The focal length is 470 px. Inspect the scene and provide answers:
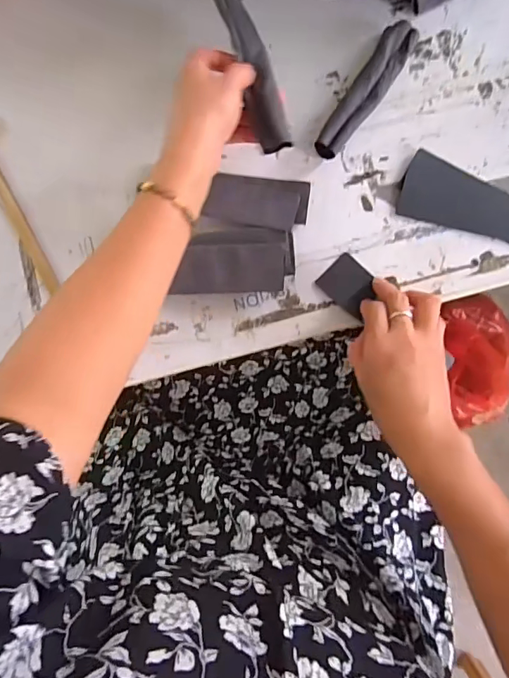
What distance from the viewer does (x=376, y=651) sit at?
0.283m

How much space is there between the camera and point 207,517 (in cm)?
45.6

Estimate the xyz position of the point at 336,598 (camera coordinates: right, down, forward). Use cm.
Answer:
(6.2, 19.8, 37.7)

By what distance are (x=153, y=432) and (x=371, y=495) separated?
0.268m

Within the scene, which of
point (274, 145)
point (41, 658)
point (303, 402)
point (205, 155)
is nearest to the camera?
point (41, 658)

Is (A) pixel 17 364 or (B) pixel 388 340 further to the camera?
(B) pixel 388 340

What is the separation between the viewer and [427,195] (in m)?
0.464

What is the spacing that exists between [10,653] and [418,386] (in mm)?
310

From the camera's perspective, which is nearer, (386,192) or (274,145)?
(274,145)

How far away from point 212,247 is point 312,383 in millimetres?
337

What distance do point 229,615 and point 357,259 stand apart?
32.5 cm

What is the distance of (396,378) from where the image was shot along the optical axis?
1.254ft

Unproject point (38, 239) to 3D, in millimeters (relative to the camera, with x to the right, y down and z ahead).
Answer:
(-225, -105, 473)

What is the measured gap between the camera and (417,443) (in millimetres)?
384

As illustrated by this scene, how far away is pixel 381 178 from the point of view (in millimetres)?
465

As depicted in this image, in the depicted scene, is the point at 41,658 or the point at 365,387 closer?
the point at 41,658

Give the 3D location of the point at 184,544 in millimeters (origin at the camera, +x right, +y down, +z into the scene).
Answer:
(-60, 172, 406)

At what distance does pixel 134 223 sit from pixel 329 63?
0.946ft

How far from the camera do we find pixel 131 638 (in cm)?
23.7

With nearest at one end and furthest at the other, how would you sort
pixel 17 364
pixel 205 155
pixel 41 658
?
pixel 41 658, pixel 17 364, pixel 205 155

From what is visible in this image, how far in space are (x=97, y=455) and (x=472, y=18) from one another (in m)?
0.649

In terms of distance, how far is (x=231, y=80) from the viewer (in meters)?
0.375

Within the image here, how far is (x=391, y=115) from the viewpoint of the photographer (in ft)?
1.533
